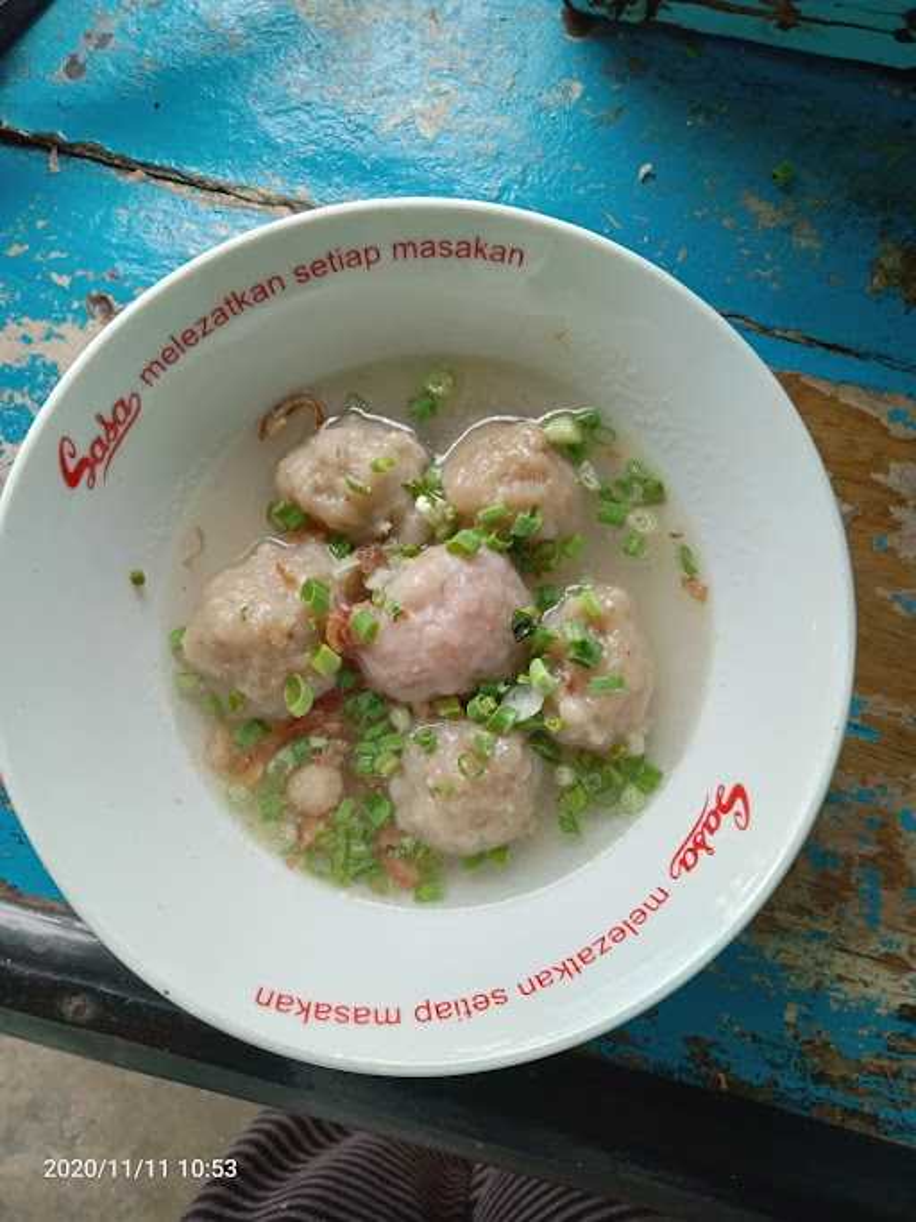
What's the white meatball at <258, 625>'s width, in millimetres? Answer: 40 mm
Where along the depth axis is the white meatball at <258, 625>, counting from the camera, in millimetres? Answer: 400 mm
